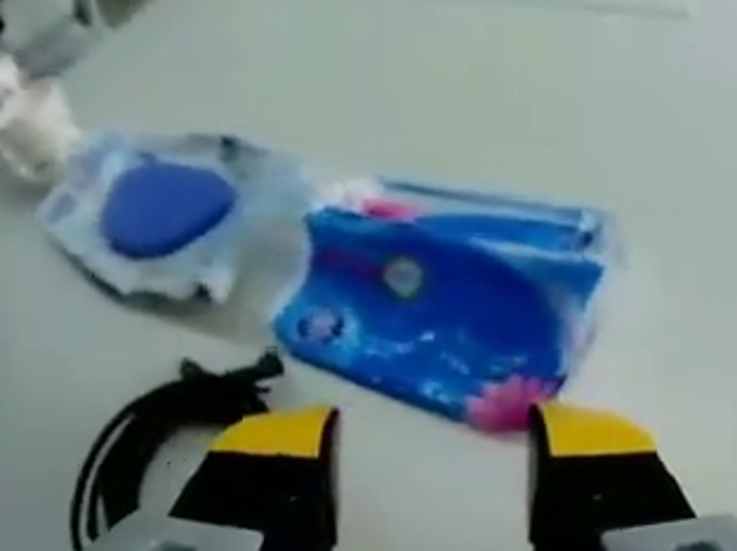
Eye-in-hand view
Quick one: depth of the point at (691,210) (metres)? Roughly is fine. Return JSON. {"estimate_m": 0.21}
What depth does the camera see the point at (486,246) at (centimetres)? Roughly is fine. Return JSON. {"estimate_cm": 20}
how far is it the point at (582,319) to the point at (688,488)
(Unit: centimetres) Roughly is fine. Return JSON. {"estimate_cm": 8}
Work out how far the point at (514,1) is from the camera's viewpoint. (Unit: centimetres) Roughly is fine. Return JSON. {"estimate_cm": 38}
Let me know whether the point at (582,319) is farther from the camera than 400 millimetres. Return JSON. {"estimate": false}
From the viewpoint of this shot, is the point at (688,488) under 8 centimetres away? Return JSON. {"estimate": false}
